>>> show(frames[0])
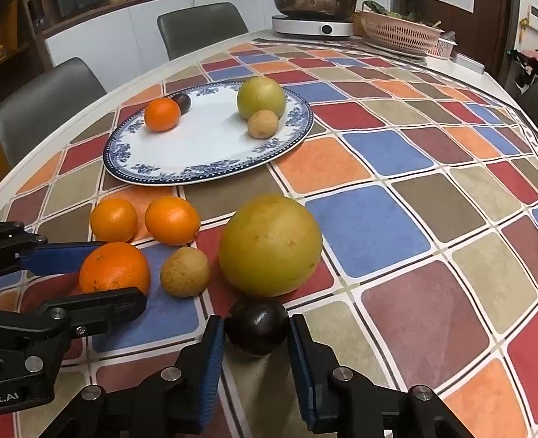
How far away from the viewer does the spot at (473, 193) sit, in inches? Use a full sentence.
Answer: The spot at (473, 193) appears at a camera distance of 7.8 inches.
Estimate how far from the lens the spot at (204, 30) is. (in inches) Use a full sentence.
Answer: The camera is separated from the spot at (204, 30) by 31.1 inches.
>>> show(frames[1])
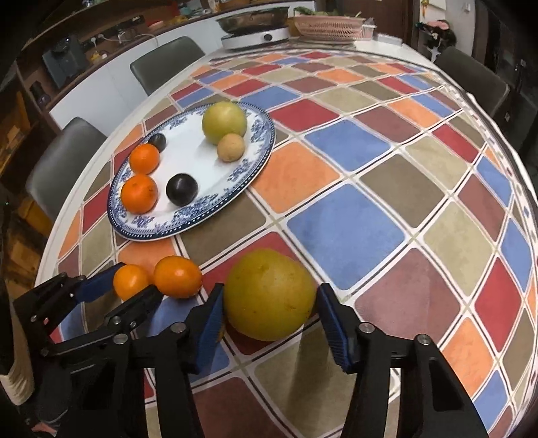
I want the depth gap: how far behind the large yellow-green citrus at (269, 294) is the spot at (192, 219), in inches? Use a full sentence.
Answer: The offset in depth of the spot at (192, 219) relative to the large yellow-green citrus at (269, 294) is 2.7 inches.
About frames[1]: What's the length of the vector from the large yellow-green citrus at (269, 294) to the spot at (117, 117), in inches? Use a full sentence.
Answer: Between the large yellow-green citrus at (269, 294) and the spot at (117, 117), the distance is 46.5 inches.
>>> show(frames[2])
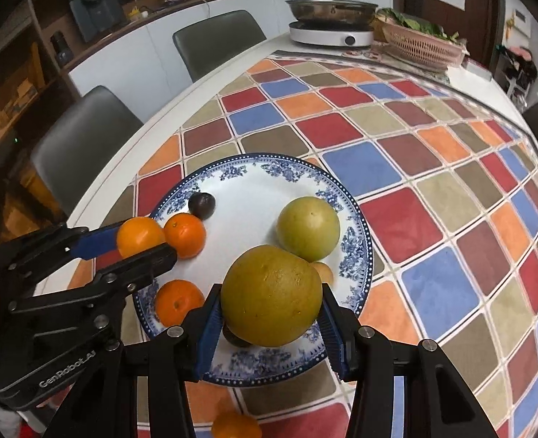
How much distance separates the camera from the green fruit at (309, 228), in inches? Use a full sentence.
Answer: The z-distance from the camera to the green fruit at (309, 228) is 6.0 inches.
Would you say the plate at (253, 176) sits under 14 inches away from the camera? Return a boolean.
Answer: true
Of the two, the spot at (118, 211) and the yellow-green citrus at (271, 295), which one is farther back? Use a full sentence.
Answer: Between the spot at (118, 211) and the yellow-green citrus at (271, 295), the more distant from the lens is the spot at (118, 211).
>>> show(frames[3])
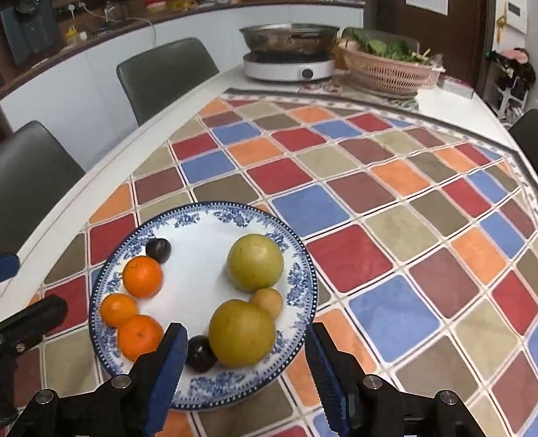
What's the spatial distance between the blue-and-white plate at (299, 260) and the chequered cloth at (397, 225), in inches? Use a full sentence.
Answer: Between the blue-and-white plate at (299, 260) and the chequered cloth at (397, 225), the distance is 5.2 inches.
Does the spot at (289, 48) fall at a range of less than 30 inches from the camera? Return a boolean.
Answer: true
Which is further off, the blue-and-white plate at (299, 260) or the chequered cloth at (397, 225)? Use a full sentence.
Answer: Looking at the blue-and-white plate at (299, 260) and the chequered cloth at (397, 225), the one further back is the chequered cloth.
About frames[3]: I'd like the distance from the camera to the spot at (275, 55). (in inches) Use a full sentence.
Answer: From where the picture was taken, the spot at (275, 55) is about 24.5 inches away.
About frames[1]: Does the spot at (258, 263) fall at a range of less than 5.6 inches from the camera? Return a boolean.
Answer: true
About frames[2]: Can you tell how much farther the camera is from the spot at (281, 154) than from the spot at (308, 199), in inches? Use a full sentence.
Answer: Taking the spot at (308, 199) as the reference, the spot at (281, 154) is farther away by 3.8 inches.
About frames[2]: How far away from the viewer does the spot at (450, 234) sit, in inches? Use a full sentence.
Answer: The spot at (450, 234) appears at a camera distance of 6.6 inches.
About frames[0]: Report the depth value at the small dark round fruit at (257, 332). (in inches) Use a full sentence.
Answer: Along the camera's viewing axis, the small dark round fruit at (257, 332) is 4.0 inches out.
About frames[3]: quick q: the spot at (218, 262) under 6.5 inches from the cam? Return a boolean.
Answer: false
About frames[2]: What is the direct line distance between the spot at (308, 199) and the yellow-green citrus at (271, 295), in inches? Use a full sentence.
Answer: The real-world distance between the spot at (308, 199) and the yellow-green citrus at (271, 295) is approximately 3.5 inches.
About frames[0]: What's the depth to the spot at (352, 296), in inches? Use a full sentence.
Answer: The depth at the spot at (352, 296) is 5.5 inches.
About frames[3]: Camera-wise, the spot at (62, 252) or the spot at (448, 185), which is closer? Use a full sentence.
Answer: Of the spot at (448, 185) and the spot at (62, 252), the one nearer the lens is the spot at (62, 252).
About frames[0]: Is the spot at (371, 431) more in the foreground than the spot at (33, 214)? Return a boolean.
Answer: true
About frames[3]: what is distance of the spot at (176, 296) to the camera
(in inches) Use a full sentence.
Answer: Along the camera's viewing axis, the spot at (176, 296) is 9.5 inches out.
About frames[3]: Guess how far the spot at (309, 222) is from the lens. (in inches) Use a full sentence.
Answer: Relative to the camera, the spot at (309, 222) sits at a depth of 11.9 inches.
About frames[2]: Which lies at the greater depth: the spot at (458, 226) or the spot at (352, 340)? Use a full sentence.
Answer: Seen from the camera, of the spot at (458, 226) and the spot at (352, 340) the further one is the spot at (458, 226).
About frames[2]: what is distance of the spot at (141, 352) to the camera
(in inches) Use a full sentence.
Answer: The range from the camera to the spot at (141, 352) is 2.4 inches.
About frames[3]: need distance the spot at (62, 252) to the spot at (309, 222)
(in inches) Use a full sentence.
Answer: The spot at (62, 252) and the spot at (309, 222) are 12.9 inches apart.
